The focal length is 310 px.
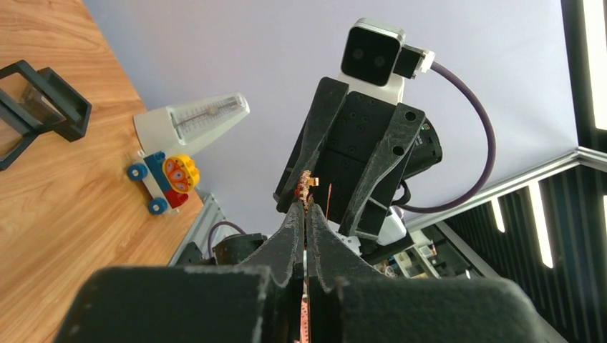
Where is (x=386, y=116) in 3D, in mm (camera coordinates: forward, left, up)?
(238, -60, 44)

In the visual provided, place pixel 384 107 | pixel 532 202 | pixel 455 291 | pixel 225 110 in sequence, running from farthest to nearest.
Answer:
pixel 532 202 > pixel 225 110 > pixel 384 107 > pixel 455 291

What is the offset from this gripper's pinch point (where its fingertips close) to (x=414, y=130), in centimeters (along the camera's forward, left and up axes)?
(6.7, -7.5, 4.8)

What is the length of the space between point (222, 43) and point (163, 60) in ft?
0.439

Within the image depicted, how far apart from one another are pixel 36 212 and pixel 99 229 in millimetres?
77

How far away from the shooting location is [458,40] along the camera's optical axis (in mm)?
695

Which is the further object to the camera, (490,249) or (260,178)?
(490,249)

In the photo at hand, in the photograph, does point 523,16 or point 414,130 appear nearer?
point 414,130

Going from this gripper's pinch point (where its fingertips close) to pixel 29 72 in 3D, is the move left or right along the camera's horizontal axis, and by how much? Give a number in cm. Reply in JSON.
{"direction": "left", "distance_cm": 26.5}

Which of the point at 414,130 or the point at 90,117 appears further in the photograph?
the point at 90,117

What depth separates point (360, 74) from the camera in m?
0.254

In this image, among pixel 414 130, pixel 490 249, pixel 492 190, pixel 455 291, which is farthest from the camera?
pixel 490 249

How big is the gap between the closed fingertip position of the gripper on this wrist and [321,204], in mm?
85

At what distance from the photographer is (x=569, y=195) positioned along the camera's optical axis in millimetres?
2817

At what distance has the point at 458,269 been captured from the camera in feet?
14.932

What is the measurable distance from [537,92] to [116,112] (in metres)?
0.919

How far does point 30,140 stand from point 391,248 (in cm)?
53.8

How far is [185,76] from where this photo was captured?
2.244 feet

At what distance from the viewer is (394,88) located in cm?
25.5

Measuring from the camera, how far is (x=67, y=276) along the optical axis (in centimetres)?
32.0

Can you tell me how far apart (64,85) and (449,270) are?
5.102 m

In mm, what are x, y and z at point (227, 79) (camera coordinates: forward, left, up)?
(693, 184, 213)

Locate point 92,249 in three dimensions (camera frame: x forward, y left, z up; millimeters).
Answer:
(364, 257, -90)

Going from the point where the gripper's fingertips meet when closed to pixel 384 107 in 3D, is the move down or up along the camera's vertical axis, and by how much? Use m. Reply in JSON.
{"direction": "up", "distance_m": 0.069}

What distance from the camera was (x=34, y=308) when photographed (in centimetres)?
27.8

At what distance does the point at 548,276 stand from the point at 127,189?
4.267 m

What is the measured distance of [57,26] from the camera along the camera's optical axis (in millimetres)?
470
